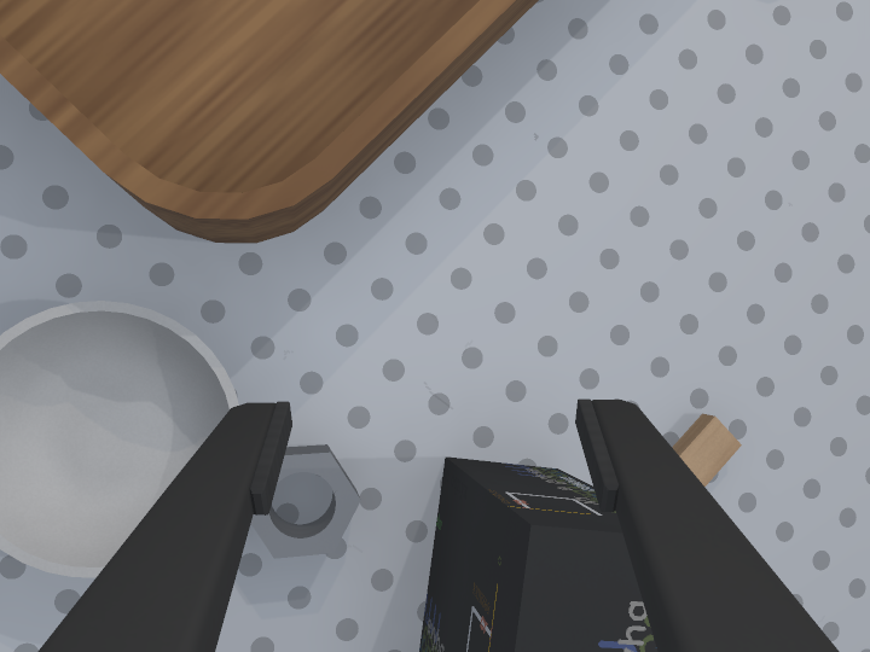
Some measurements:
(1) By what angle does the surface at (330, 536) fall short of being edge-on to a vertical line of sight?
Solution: 90 degrees
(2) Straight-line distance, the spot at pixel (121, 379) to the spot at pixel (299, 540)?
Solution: 8 centimeters
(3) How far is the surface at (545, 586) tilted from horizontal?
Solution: 0 degrees
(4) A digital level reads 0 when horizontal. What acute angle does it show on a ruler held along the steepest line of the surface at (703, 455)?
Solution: 0 degrees
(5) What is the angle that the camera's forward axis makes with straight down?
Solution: 11 degrees
